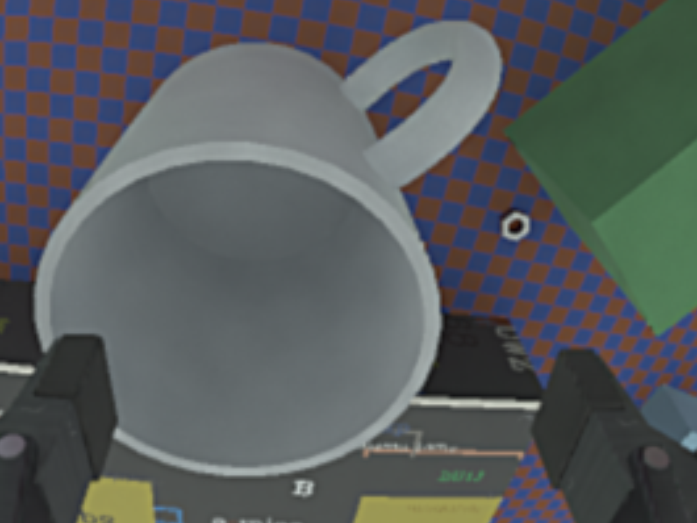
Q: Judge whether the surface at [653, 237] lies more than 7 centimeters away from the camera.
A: yes
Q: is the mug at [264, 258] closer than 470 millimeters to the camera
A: yes
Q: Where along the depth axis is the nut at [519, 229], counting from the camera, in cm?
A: around 21.7 centimeters
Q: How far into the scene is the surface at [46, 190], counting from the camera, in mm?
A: around 195 millimeters
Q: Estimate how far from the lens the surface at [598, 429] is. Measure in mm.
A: around 97 millimeters
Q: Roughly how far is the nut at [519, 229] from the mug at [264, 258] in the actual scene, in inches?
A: around 3.6 inches
